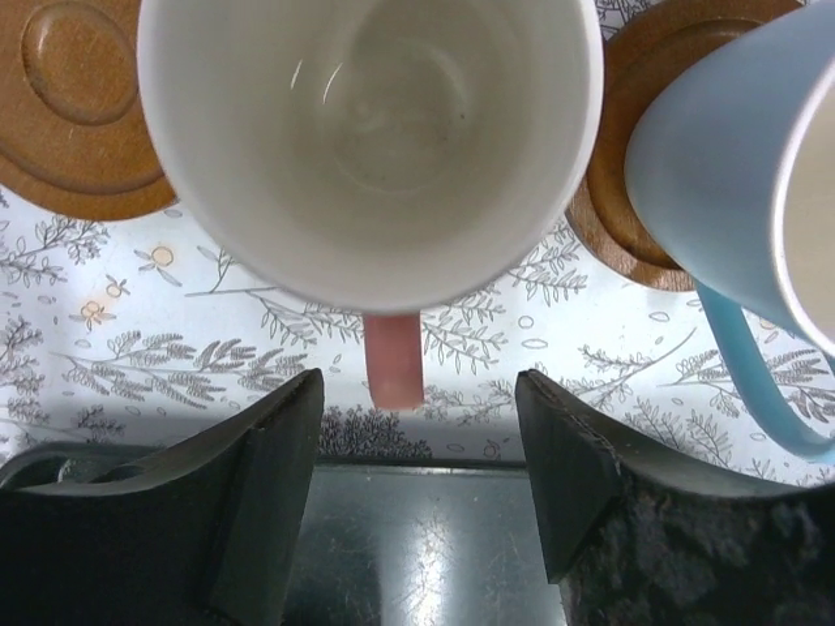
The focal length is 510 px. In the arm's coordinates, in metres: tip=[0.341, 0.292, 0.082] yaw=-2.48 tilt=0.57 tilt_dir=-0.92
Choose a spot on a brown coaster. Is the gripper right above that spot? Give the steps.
Brown coaster: at (673, 33)
Spot straight below the gripper: (419, 382)
Gap right in the picture ≈ 0.090 m
Gap up in the picture ≈ 0.105 m
Picture right, in the arm's axes = (cos(yaw), sin(yaw)) = (cos(-2.48), sin(-2.48)) = (-0.789, -0.614)
Picture up, in the arm's axes = (-sin(yaw), cos(yaw)) = (0.614, -0.789)
Move = gap right * picture right + gap up * picture up = 0.090 * (-0.789, -0.614) + 0.105 * (0.614, -0.789) = (-0.007, -0.138) m
New position = tip + move = (0.341, 0.292) + (-0.007, -0.138) = (0.334, 0.154) m
Length of the move = sqrt((-0.007)^2 + (-0.138)^2) = 0.138 m
Lined up (within 0.02 m)? 0.138 >= 0.02, so no
